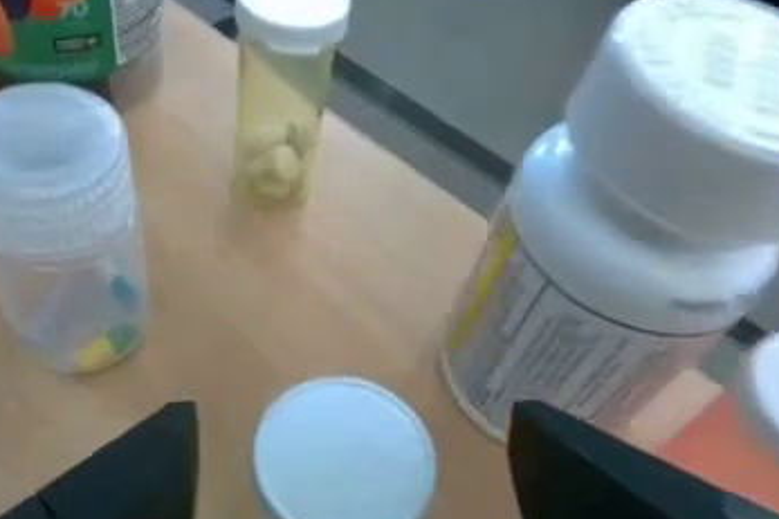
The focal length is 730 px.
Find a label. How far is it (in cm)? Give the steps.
Position in the image: (539, 347)
Opposite edges: (461, 300), (645, 402)
Size in pixels = √((645 - 461)² + (402 - 300)²) = 210 px
Actual size ≈ 4.3 cm
Distance from the camera = focal length · actual size / size in pixels = 730 · 4.3 / 210 = 14.9 cm
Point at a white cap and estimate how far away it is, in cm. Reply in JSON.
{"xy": [723, 106], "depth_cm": 10.8}
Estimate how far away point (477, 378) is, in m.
0.169
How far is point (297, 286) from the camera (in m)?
0.196
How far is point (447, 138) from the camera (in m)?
1.685
